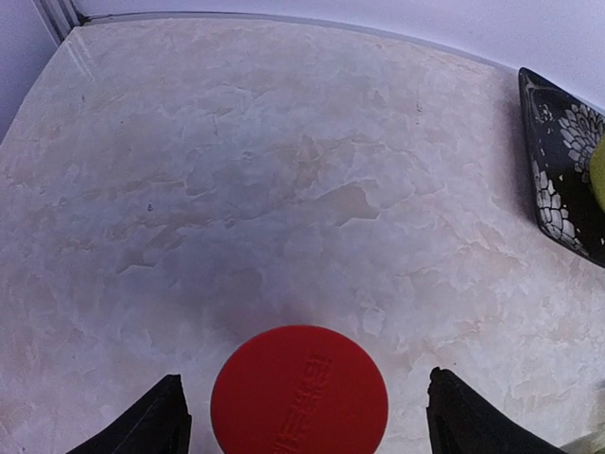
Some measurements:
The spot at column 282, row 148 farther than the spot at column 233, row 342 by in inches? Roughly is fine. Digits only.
2
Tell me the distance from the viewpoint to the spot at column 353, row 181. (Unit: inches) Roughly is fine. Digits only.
9
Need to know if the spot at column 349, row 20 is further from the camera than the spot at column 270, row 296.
yes
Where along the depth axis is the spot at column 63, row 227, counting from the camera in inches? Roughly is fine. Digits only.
8
